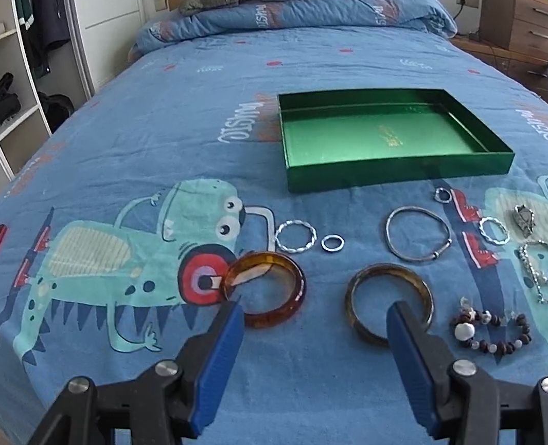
The nearer to the camera, of the surface at 182,338 and the green tray @ 391,133, is the surface at 182,338.
The nearer to the camera, of the surface at 434,282 and the surface at 244,191, is the surface at 434,282.
The nearer to the camera, of the surface at 303,0 and the surface at 223,375, is the surface at 223,375.
The nearer to the camera, of the surface at 307,299 and the surface at 232,394, is the surface at 232,394.
A string stretched from the green tray @ 391,133 to the surface at 232,394 would measure 393 millimeters.
The distance of the surface at 434,282 from the surface at 307,299 is about 114 millimeters.
